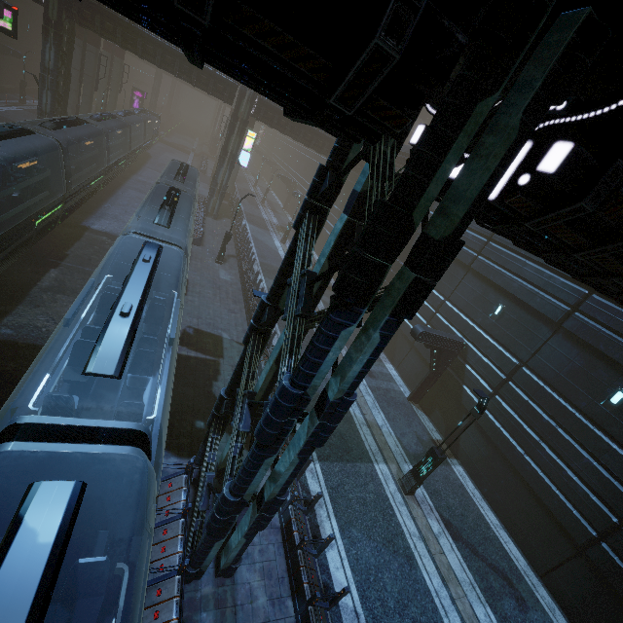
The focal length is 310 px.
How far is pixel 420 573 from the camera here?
409 inches

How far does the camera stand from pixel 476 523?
43.8ft

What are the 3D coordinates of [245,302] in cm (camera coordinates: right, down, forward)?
(-424, -60, 2009)

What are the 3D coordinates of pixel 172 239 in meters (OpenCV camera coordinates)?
(-6.28, -3.24, 14.11)

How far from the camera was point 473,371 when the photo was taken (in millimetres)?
16734

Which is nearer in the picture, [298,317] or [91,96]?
[298,317]

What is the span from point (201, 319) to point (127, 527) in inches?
462

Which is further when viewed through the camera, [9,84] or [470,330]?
[9,84]

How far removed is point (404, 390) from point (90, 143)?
84.3ft

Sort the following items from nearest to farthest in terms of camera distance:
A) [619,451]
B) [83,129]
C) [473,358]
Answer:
[619,451] → [473,358] → [83,129]

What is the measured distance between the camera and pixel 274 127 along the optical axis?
2909 centimetres

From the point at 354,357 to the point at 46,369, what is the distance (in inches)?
505

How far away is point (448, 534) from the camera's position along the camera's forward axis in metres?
12.2

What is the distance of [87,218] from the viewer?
22.8 metres

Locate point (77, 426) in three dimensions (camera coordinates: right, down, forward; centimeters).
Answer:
(-366, 180, 487)

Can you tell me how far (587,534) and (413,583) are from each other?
6913mm

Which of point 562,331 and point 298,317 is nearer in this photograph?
point 298,317

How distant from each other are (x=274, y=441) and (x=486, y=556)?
12433mm

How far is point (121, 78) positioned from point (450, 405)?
52051mm

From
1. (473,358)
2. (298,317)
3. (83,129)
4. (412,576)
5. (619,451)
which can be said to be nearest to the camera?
(298,317)

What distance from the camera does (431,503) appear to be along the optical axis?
43.2 ft

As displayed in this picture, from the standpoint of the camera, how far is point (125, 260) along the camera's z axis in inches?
442

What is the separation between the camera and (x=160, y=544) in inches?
301
